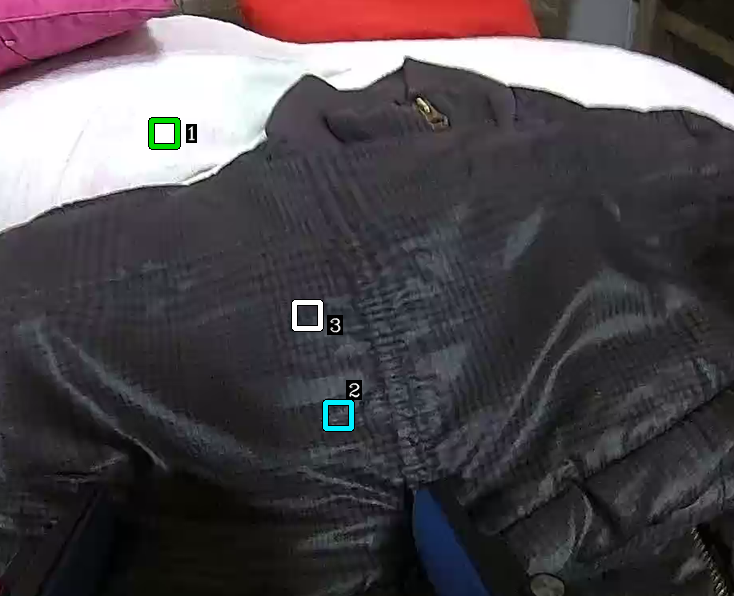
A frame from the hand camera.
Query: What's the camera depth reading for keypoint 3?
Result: 5.2 in
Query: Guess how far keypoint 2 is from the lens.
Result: 4.7 in
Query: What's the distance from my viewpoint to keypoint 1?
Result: 12.5 in
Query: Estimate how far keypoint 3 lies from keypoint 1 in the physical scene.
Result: 10.0 in
